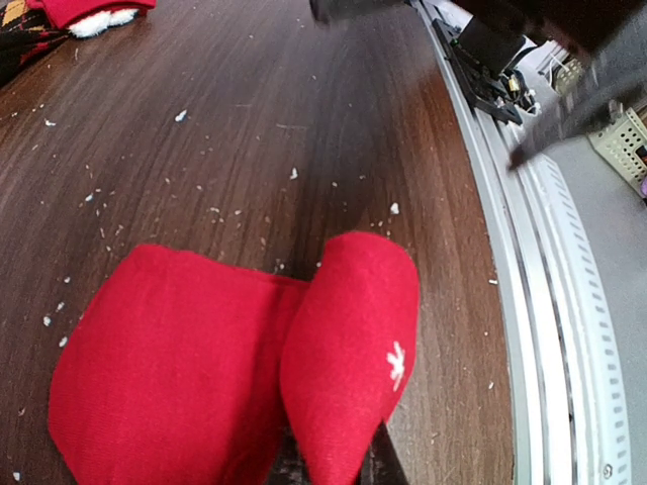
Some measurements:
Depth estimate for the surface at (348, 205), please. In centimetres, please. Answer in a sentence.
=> The range from the camera to the surface at (348, 205) is 15.8 cm.
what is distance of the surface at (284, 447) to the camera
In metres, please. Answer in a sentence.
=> From the lens, the surface at (284, 447) is about 0.071 m away.
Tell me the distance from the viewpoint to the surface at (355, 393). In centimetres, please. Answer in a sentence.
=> The surface at (355, 393) is at a depth of 7.2 cm.
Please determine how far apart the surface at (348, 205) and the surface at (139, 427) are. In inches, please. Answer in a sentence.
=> The estimated distance from the surface at (139, 427) to the surface at (348, 205) is 4.9 in.
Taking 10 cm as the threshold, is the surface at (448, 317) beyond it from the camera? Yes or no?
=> Yes
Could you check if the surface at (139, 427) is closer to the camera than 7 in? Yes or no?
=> Yes
